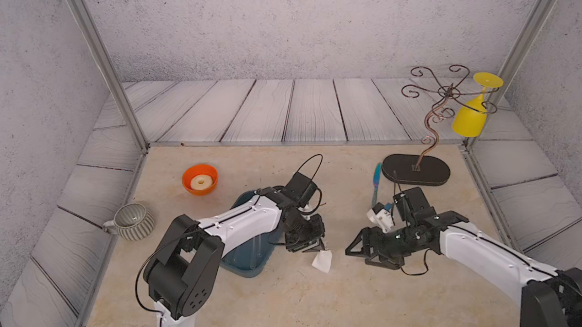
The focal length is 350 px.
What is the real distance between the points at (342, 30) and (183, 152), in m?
0.673
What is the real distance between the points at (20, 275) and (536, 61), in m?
1.348
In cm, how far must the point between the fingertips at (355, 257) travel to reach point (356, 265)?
10.6
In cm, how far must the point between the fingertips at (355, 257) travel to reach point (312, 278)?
14.0
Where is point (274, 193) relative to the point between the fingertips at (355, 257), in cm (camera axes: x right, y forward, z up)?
-19.3, -13.8, 16.5
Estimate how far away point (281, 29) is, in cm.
95.9
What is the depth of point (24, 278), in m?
0.712
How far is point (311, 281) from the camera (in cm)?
90.8
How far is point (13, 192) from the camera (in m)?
0.681
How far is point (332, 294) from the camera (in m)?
0.885
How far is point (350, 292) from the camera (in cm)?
89.0
